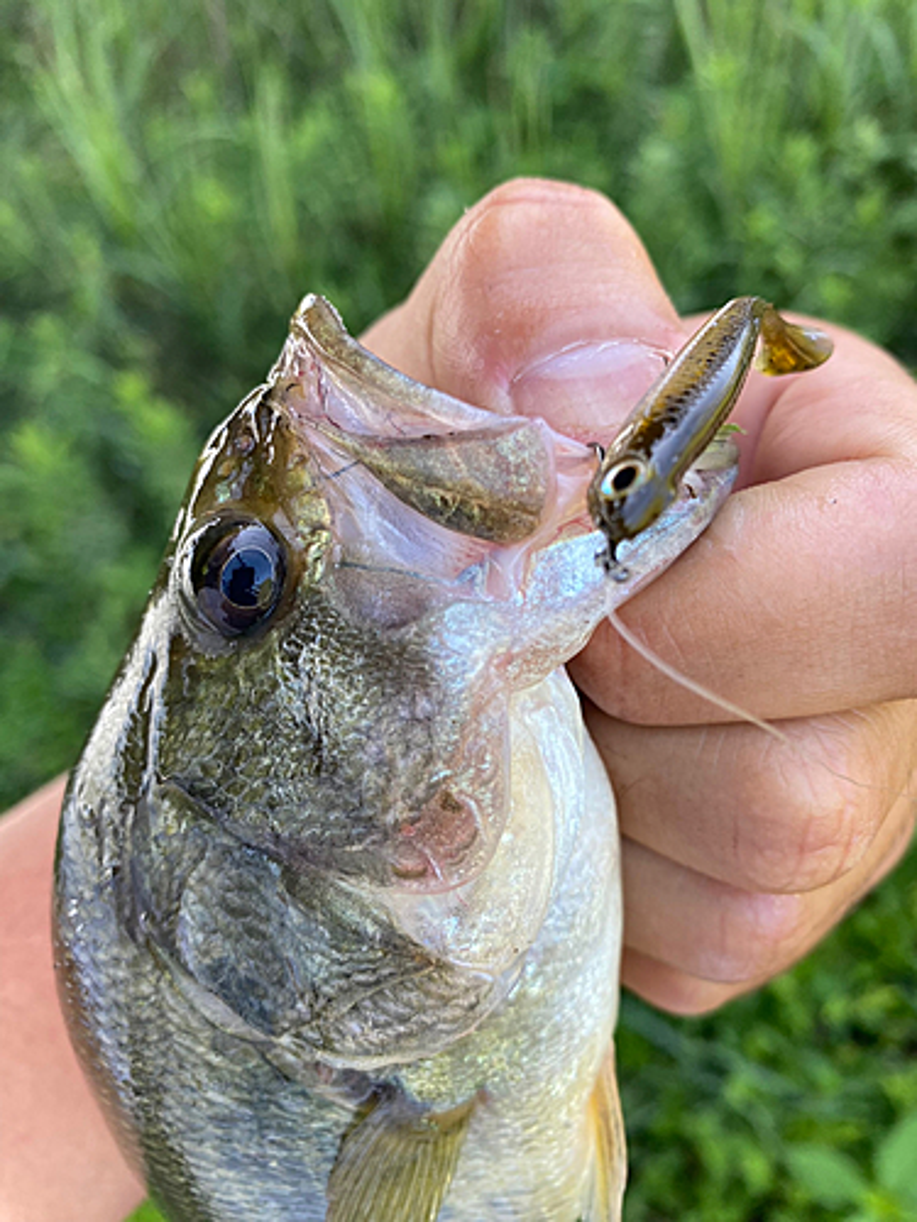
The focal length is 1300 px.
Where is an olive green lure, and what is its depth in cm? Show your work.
Location: (693, 411)
Edges: (595, 521), (778, 314)
Apparent size = √((778 - 595)² + (521 - 314)²) = 276 px
Real size ≈ 2.7 cm
Distance = focal length × real size / apparent size = 1300 × 2.7 / 276 = 12.7 cm
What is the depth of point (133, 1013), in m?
0.173
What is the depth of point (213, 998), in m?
0.163
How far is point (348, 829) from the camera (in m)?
0.150
